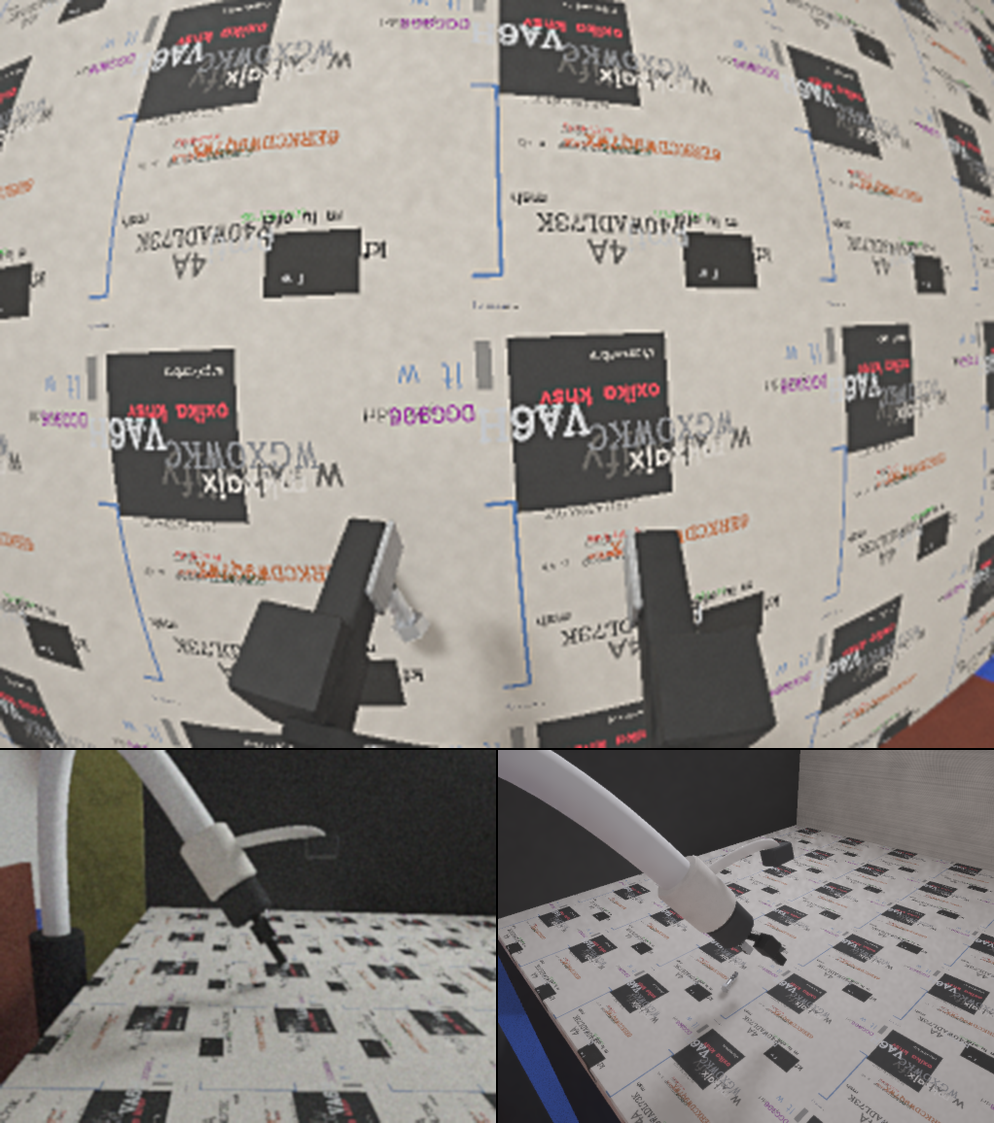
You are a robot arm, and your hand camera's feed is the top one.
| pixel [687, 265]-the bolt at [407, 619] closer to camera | The bolt at [407, 619] |
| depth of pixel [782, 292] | 7.9 inches |
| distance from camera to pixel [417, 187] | 7.1 inches |
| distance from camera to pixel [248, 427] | 6.8 inches |
